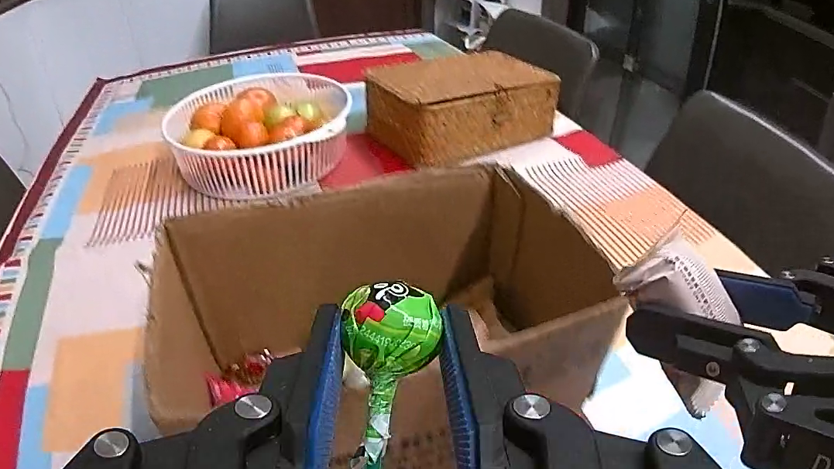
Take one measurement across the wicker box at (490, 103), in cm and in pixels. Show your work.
Actual size ≈ 27.7 cm
Endpoints: (368, 123), (560, 93)
Size in pixels = √((560 − 368)² + (123 − 93)²) = 194 px
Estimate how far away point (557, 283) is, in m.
0.275
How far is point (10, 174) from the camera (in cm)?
72.7
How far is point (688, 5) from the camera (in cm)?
123.8
